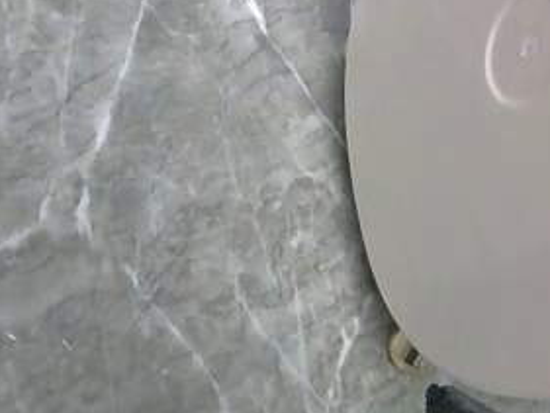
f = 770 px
**The spot at <83, 190> from the spot at <286, 378>, distance? Use centimeters. Answer in a sentence.**
I get 11.8 cm.

**Give me the range from the camera to the spot at <517, 83>. Use centimeters. Tell me briefly.**
Estimated at 26.1 cm.

**If I'm looking through this camera, how far away is the spot at <81, 241>? Use centimeters. Tell me briefly.**
Around 31.3 cm.

**Depth order question: does the spot at <349, 186> come after the spot at <83, 190> going away from the camera?**
Yes.

